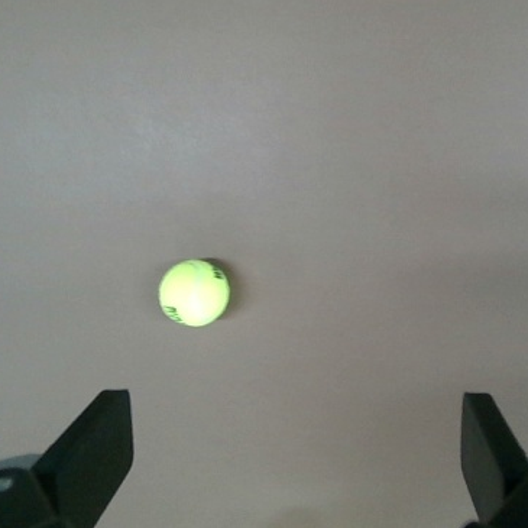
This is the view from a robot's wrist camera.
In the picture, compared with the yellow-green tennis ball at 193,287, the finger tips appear lower.
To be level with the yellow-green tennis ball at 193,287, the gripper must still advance 39.0 centimetres.
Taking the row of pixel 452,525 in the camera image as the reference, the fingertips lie above it.
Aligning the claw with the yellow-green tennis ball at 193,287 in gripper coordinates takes 12.8 centimetres left and 4.6 centimetres down.
